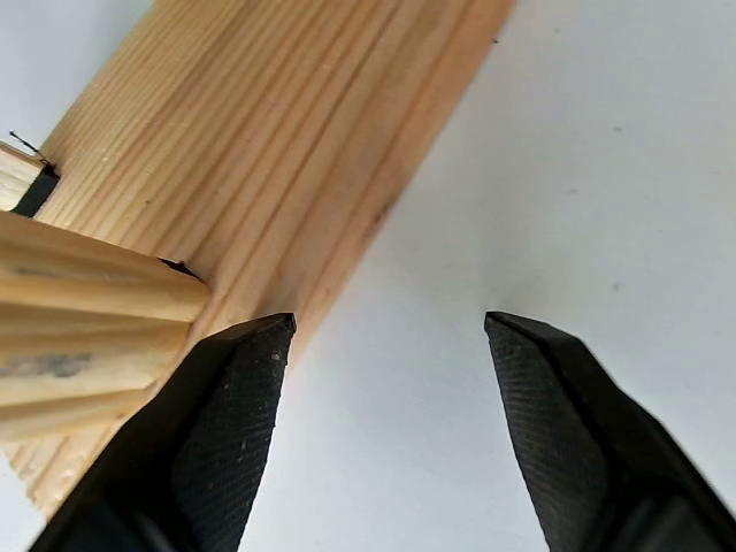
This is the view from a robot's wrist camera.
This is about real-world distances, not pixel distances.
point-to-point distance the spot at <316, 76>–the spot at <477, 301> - 0.104m
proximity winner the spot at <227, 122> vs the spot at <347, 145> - the spot at <347, 145>
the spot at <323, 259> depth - 0.111m
